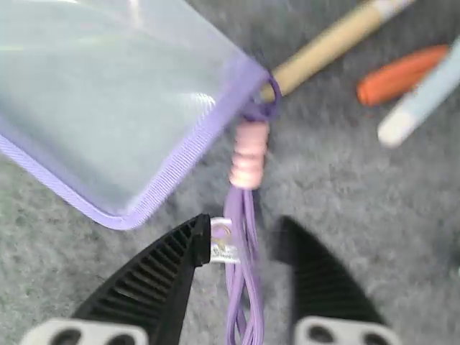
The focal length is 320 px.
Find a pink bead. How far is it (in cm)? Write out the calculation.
Position in the image: (250, 154)
Edges: (243, 188), (254, 122)
Apparent size = √((254 − 243)² + (188 − 122)²) = 67 px
Physical size ≈ 3.5 cm
Distance from the camera = focal length × physical size / apparent size = 320 × 3.5 / 67 = 16.7 cm
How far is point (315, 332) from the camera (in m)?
0.074
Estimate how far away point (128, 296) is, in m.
0.087
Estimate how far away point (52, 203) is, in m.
0.194
